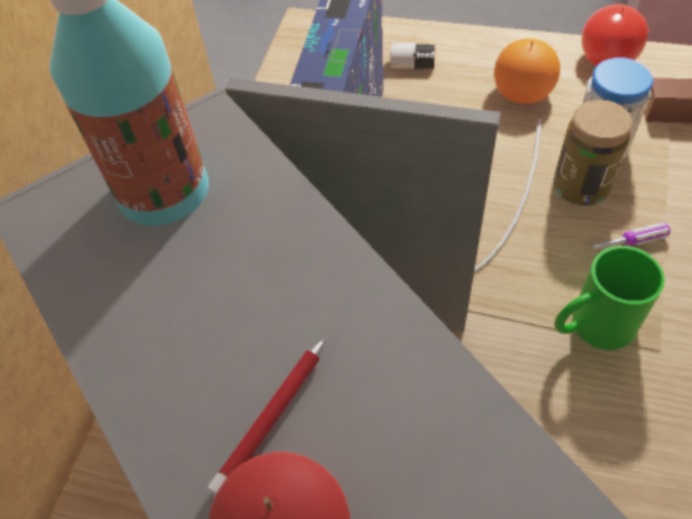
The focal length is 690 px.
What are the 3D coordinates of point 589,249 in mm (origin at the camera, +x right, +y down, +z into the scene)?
(273, -12, 784)

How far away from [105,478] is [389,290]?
1.344ft

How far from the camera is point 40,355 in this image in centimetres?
87.8

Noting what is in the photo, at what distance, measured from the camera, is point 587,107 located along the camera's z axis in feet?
2.478

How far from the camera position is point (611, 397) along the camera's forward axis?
685 millimetres

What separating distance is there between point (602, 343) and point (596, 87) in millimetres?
287

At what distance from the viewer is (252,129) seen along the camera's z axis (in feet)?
1.640

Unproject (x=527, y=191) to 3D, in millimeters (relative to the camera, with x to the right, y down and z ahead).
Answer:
(216, -81, 831)

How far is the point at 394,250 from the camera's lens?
0.643 m

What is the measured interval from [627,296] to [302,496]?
53.6cm

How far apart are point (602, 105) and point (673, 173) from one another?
0.158 metres

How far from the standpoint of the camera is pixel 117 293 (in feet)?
1.394

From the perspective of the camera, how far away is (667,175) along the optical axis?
838 mm

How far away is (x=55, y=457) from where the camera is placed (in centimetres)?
95.1

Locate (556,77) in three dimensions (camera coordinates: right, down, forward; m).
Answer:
(0.266, -0.229, 0.880)

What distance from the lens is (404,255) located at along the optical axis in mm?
645

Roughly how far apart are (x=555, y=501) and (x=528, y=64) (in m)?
0.646
